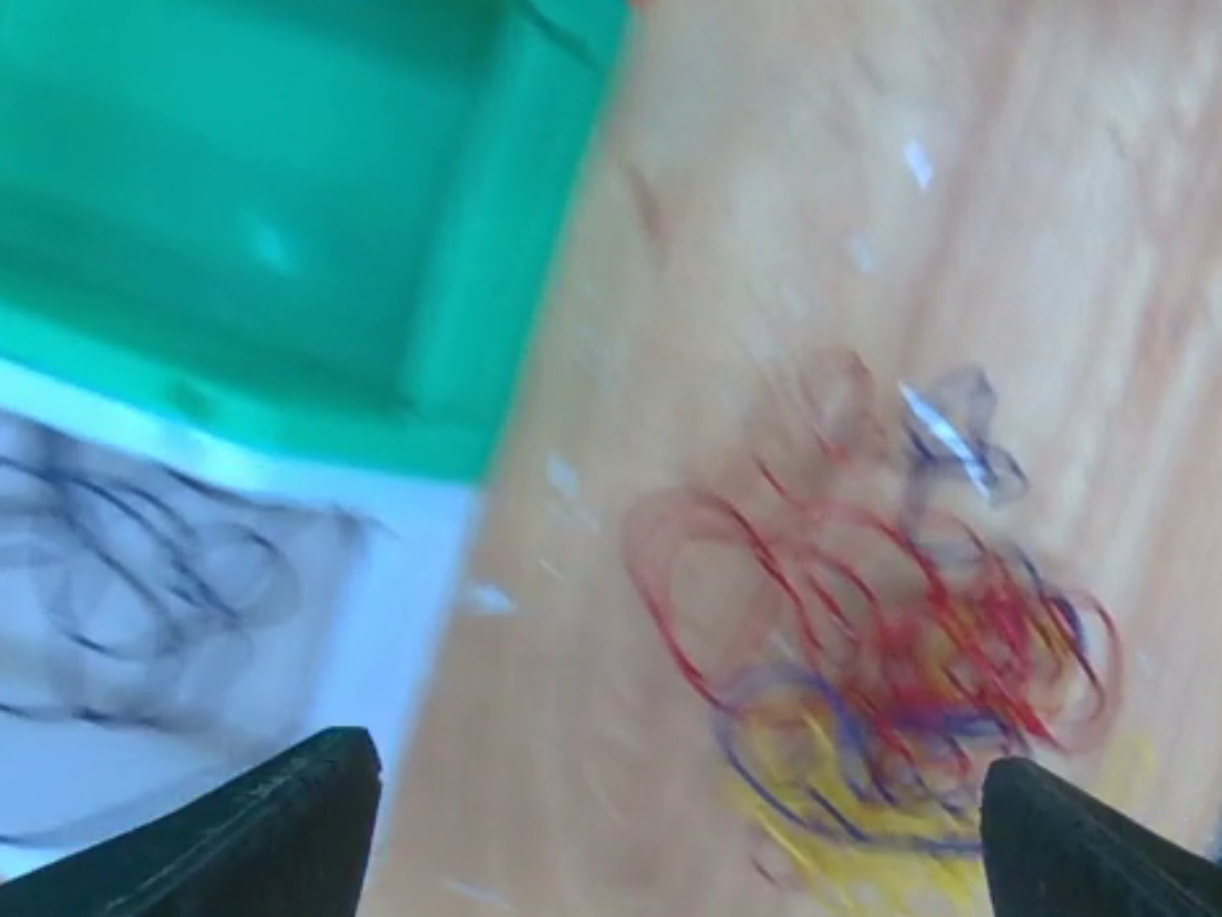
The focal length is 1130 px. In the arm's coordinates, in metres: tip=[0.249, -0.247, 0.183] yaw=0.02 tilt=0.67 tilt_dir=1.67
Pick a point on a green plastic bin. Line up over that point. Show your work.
Green plastic bin: at (202, 192)
Spot straight below the gripper: (723, 560)
Error right in the image: about -0.142 m
Error up in the image: about 0.098 m
Image right, in the arm's axes = (cos(yaw), sin(yaw)) = (cos(0.02), sin(0.02)) = (1.000, 0.020)
Image up, in the arm's axes = (-sin(yaw), cos(yaw)) = (-0.020, 1.000)
Move = error right * image right + error up * image up = -0.142 * (1.000, 0.020) + 0.098 * (-0.020, 1.000) = (-0.144, 0.095) m
Goal = tip + move = (0.249, -0.247) + (-0.144, 0.095) = (0.105, -0.152) m
Distance to move = sqrt((-0.144)^2 + 0.095^2) = 0.173 m
Lined up already (within 0.02 m)? 0.173 >= 0.02, so no
